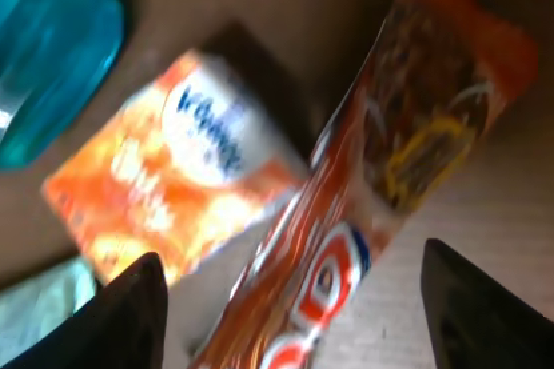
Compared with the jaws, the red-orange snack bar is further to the right in the image.
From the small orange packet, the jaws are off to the right as seen in the photo.
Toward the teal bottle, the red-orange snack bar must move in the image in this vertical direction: up.
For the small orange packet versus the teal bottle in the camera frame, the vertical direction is down.
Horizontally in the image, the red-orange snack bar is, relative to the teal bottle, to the right.
